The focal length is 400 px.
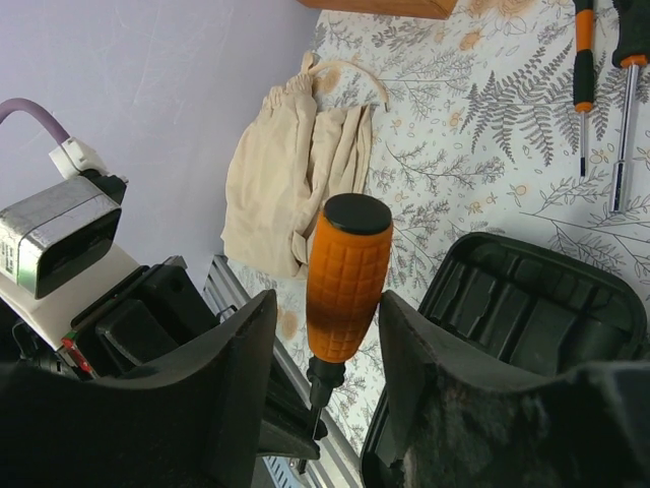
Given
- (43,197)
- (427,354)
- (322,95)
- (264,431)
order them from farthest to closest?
(322,95) > (264,431) > (43,197) > (427,354)

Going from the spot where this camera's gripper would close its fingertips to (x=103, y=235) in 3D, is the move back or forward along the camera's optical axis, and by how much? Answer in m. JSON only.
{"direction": "forward", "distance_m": 0.032}

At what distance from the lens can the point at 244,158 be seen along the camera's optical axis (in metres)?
0.659

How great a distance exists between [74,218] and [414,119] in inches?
14.05

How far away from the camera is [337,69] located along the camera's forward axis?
565 millimetres

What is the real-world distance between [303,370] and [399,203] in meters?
0.244

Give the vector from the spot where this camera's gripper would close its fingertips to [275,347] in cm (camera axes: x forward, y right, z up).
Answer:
(41.2, -7.4, -12.0)

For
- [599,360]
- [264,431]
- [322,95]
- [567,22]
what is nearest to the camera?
[264,431]

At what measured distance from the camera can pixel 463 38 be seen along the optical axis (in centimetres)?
39.6

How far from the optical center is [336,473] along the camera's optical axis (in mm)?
427

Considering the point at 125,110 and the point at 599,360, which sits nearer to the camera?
the point at 599,360

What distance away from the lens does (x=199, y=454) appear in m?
0.068

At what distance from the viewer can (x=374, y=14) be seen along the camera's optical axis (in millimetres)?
521

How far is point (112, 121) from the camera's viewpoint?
0.608 metres

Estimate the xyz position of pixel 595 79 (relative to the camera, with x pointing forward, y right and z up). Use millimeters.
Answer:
(290, 197, 125)

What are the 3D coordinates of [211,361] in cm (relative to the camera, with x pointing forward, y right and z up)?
(7.9, -2.3, -2.3)

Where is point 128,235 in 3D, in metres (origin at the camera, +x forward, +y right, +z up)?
(0.695, -0.352, 0.023)

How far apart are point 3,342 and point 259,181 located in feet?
1.453

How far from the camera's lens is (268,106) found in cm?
60.3

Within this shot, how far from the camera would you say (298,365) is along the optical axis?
51.6 cm

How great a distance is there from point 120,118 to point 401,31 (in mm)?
438

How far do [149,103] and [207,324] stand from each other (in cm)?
53.6

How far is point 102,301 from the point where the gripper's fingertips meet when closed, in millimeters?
119

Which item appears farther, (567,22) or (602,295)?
(567,22)

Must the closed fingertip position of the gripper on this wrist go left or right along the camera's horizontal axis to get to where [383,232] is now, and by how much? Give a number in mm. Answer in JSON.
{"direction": "right", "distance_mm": 18}

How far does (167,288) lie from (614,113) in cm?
31.5

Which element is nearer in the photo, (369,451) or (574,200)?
(574,200)
